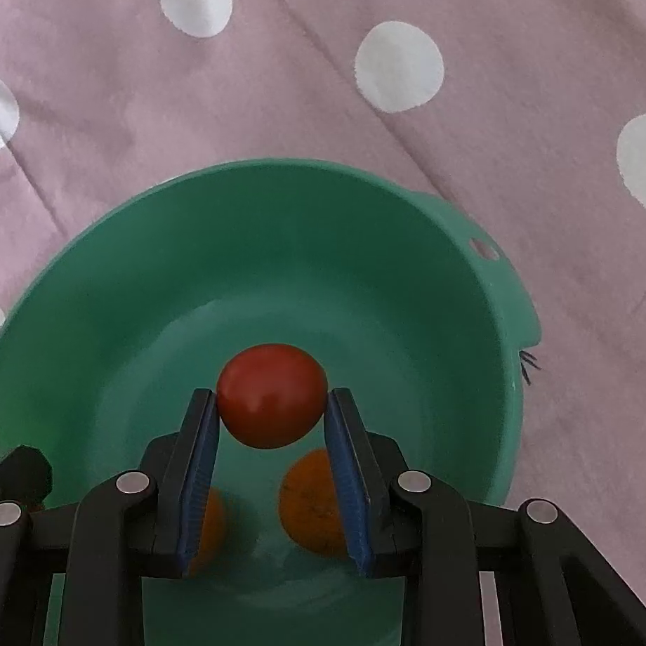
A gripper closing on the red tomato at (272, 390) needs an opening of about 2.9 cm.
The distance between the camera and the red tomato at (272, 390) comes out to 11.1 cm.
